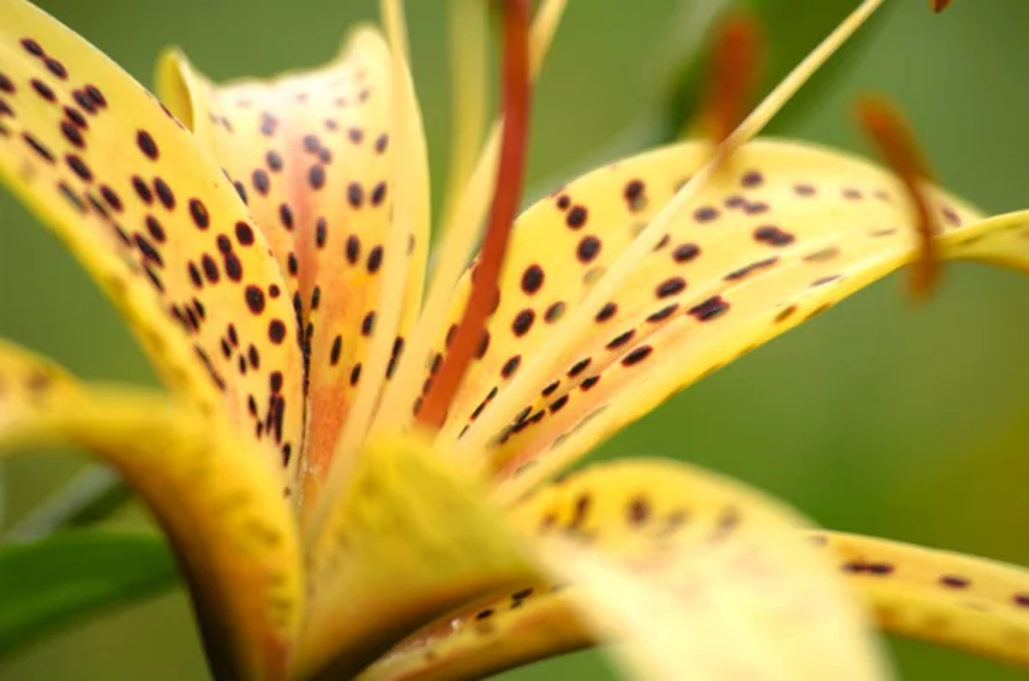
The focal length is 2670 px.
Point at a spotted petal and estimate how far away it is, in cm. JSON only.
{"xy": [673, 290], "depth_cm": 24.9}
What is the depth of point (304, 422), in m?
0.239
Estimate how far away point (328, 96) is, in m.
0.274
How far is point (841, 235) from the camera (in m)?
0.256
